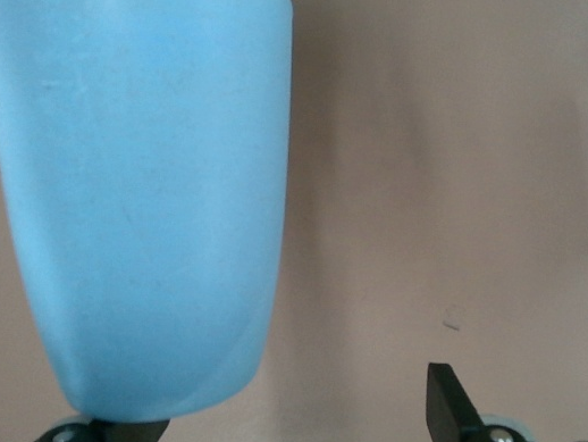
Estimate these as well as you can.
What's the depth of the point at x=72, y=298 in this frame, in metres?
0.108
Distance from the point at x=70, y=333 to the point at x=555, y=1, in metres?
0.566
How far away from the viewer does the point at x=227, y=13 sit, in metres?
0.102
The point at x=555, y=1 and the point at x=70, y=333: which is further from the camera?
point at x=555, y=1
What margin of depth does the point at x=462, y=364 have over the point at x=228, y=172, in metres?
0.339
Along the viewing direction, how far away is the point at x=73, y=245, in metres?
0.105
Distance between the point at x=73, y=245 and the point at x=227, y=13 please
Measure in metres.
0.065
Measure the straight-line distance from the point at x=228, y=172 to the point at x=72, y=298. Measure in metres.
0.048
